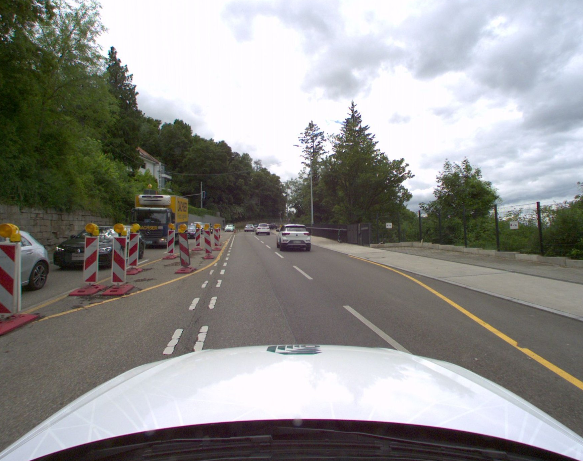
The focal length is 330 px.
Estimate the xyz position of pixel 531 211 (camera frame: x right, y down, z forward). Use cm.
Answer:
(915, -71, 1244)

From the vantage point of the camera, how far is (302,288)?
777 centimetres

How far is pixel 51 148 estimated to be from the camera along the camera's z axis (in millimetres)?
15809

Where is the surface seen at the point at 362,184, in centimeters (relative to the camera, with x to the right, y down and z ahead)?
(541, -345, 2458)

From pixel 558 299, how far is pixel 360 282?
4.08 meters

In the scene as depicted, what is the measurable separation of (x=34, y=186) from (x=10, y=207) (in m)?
1.73

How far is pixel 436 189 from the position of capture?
20909 millimetres

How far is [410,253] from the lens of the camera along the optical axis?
16.2 m

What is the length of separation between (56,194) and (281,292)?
543 inches

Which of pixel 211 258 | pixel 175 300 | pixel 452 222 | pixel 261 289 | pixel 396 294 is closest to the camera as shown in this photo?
pixel 175 300

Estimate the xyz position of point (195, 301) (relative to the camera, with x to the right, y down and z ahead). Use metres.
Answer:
(-1.91, 1.39, 6.48)

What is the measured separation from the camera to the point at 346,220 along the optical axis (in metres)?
26.6

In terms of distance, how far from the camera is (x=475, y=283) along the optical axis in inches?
326

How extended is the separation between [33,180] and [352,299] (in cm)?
1523

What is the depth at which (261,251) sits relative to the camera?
1844cm

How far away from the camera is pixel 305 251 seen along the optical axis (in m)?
18.7

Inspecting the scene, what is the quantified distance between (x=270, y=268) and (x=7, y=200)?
1052 centimetres

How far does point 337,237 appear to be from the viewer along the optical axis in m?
27.4

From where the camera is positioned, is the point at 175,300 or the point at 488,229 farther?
the point at 488,229

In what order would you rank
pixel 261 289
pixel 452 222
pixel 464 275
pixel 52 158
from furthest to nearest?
pixel 452 222
pixel 52 158
pixel 464 275
pixel 261 289

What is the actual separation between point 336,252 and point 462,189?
9071 millimetres

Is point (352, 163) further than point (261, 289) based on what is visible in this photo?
Yes

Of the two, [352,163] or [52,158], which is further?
[352,163]
